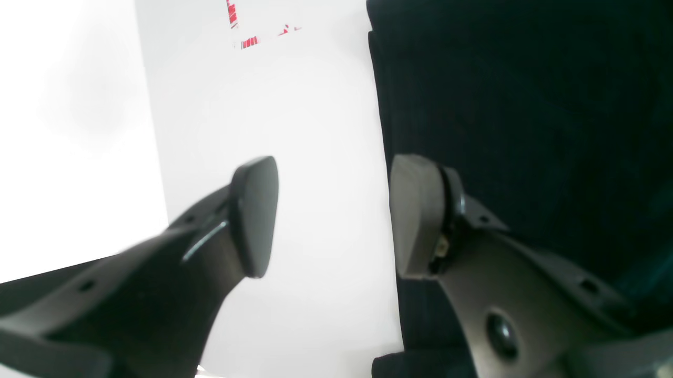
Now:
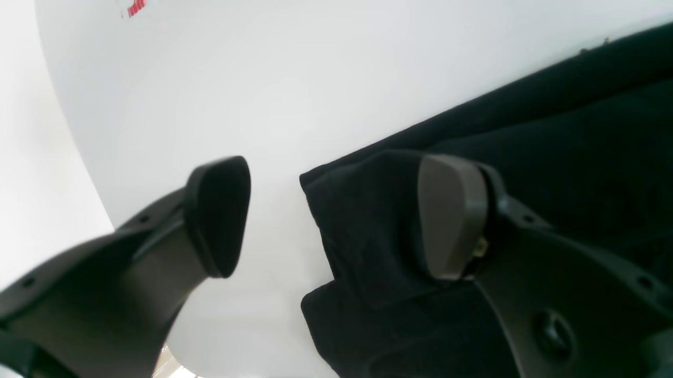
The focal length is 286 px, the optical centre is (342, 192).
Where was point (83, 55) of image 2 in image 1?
[184, 66]
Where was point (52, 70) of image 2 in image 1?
[149, 70]
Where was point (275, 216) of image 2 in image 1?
[328, 238]
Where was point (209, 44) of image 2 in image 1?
[306, 86]
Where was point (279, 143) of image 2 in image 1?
[348, 178]
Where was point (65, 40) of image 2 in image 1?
[171, 50]
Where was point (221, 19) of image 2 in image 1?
[322, 68]
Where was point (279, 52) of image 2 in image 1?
[368, 106]
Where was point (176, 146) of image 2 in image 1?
[250, 159]
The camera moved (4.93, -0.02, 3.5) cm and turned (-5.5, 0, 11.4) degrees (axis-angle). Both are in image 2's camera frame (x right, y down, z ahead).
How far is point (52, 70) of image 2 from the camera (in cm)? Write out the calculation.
Same point in image 1: (149, 70)
Lens distortion: too large to triangulate
Depth by eye: about 31.6 cm
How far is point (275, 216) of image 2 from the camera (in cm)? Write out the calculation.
Same point in image 1: (328, 238)
Lens distortion: small
Without the rotation = (328, 238) rotated by (5.5, 0, -11.4) degrees = (335, 212)
Parallax in x = 335 - 275 = 60 px
Pixels from centre = 335 - 342 = -7 px
Depth = (focal length * move right - pixels from centre * move ahead) / parallax = (286 * 4.93 - (-7) * 3.5) / 60 = (1409.98 - (-24.5)) / 60 = 1434.48 / 60 = 23.9 cm
